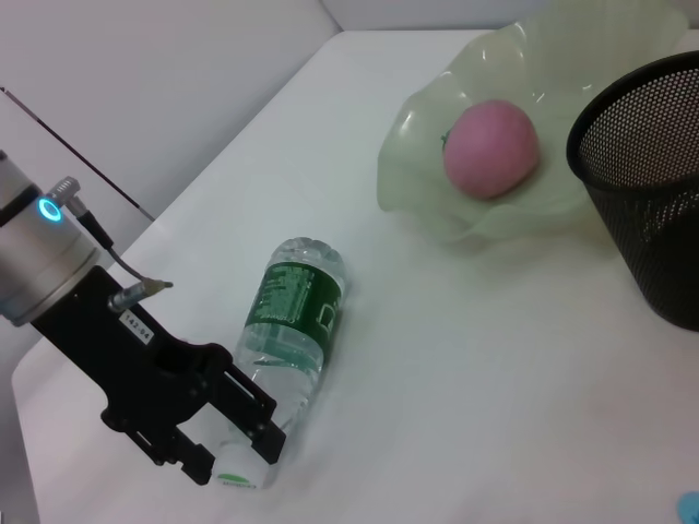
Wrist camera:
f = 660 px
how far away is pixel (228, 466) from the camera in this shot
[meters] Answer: around 0.393 meters
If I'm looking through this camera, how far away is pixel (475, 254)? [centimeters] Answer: around 44.9 centimeters
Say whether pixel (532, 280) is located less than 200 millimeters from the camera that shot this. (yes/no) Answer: no
